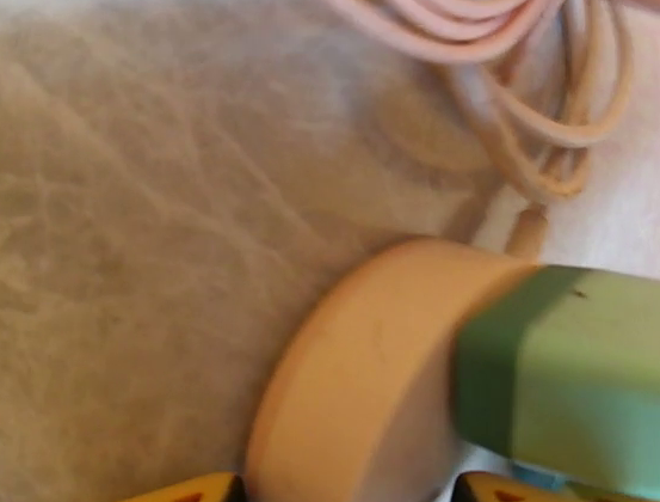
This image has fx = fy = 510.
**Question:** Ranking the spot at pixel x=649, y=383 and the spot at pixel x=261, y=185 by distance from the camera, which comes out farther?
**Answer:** The spot at pixel x=261, y=185

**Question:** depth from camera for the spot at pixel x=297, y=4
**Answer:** Roughly 8.4 cm

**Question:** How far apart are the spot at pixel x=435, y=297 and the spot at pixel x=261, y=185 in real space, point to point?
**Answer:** Roughly 3.7 cm

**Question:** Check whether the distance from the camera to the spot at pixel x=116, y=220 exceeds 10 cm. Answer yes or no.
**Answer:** No

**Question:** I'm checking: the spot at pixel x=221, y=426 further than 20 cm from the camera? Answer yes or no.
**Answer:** No

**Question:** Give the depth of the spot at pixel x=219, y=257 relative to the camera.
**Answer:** Roughly 8.5 cm

